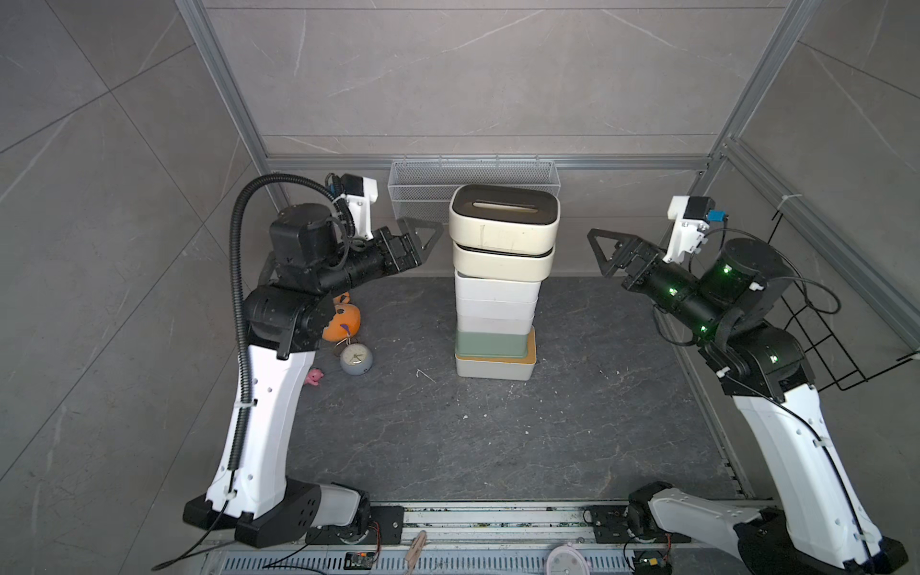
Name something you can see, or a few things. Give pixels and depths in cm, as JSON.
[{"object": "green tissue box", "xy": [468, 343], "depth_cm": 88.5}, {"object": "front bamboo lid tissue box", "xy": [469, 309], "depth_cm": 78.1}, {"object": "small bamboo lid tissue box", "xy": [478, 324], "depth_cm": 82.7}, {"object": "large bamboo lid tissue box", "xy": [503, 368], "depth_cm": 96.1}, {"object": "small grey alarm clock", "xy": [356, 358], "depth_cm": 96.9}]
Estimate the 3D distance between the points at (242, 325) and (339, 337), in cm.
65.2
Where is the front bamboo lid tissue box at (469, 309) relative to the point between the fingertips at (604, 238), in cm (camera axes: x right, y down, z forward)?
-21.4, 11.6, 22.6
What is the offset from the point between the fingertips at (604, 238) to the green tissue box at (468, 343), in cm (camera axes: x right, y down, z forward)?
-21.6, 20.3, 33.1
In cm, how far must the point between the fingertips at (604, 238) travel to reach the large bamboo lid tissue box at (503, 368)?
50.8
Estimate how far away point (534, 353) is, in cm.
92.0
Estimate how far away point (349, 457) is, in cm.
84.6
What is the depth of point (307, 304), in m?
0.379
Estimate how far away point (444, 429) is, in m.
0.891
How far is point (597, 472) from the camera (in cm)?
82.6
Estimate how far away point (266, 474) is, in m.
0.377
